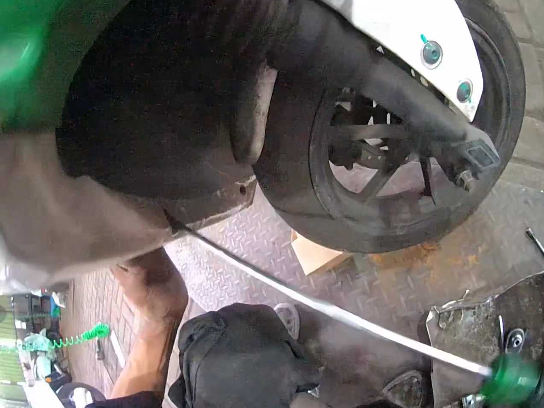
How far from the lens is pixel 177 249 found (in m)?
1.025

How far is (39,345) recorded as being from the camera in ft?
12.149

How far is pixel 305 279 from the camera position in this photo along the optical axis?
62.1 cm

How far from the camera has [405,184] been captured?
20.67 inches

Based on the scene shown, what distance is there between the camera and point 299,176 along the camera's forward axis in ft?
0.955

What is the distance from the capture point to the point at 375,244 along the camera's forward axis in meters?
0.397

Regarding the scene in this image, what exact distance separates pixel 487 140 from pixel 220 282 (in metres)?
0.810

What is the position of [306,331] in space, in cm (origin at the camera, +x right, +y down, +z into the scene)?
(8.8, 30.9, 58.3)

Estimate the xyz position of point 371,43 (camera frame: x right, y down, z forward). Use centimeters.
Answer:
(6.7, -10.2, 13.8)

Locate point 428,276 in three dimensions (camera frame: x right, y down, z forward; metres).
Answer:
(0.315, 0.145, 0.444)

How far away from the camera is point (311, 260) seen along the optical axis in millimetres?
532

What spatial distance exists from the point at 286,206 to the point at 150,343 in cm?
24.1

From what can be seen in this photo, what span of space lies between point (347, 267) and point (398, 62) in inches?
19.08

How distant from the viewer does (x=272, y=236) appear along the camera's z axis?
28.32 inches

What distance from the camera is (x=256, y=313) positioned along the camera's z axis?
252 mm

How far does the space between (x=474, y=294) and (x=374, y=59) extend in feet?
1.530

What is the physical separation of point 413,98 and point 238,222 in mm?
697
